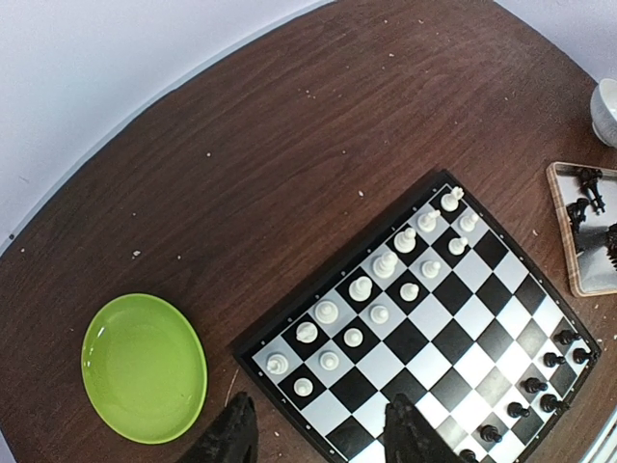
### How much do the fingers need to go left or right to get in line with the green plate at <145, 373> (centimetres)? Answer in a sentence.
The lateral offset of the green plate at <145, 373> from the gripper fingertips is 17.6 cm left.

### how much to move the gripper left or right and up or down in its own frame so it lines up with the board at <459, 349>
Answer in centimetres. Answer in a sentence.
The alignment correction needed for the board at <459, 349> in gripper coordinates is 12.7 cm right and 11.3 cm down.

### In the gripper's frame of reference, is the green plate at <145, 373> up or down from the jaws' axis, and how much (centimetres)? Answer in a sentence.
For the arm to point straight at the green plate at <145, 373>, its up/down shift in the gripper's own frame is 15.0 cm down.

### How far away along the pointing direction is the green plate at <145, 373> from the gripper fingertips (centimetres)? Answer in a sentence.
In the pointing direction, the distance still to close between the jaws and the green plate at <145, 373> is 13.4 cm.

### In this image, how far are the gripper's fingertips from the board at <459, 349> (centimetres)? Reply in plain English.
Straight-line range from the fingertips to the board at <459, 349>: 22.0 cm.

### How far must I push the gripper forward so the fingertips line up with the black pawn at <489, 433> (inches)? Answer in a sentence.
The gripper's remaining advance to be level with the black pawn at <489, 433> is 3.1 in.

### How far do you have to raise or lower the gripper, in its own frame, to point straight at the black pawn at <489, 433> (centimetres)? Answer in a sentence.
The up/down offset of the black pawn at <489, 433> from the tool axis, in the gripper's own frame, is 17.0 cm down.

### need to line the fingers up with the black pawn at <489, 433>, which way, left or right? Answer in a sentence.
To bring the tool in line with the black pawn at <489, 433>, nudge it right.

